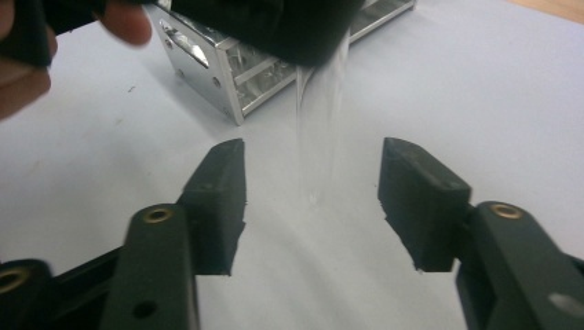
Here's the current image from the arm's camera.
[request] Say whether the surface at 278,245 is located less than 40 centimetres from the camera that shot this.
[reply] yes
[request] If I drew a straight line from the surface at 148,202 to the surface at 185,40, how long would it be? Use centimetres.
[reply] 12.3 centimetres or so.
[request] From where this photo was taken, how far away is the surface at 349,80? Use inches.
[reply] I'd estimate 10.4 inches.
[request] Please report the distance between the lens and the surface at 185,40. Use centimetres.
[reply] Roughly 22.5 centimetres from the viewpoint.
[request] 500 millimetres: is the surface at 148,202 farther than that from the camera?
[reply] no
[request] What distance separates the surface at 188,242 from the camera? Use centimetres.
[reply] It's roughly 6.5 centimetres from the lens.
